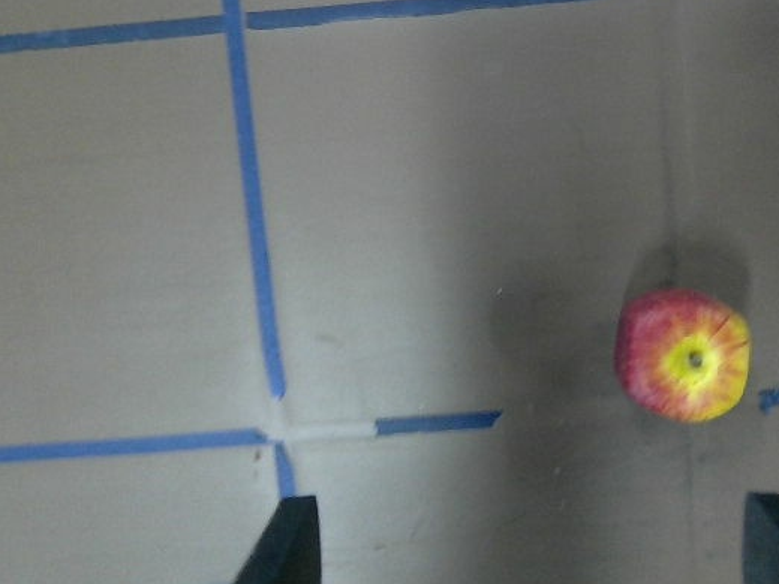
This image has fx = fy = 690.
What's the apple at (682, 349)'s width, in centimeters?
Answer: 6 cm
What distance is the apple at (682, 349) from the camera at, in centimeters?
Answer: 34 cm
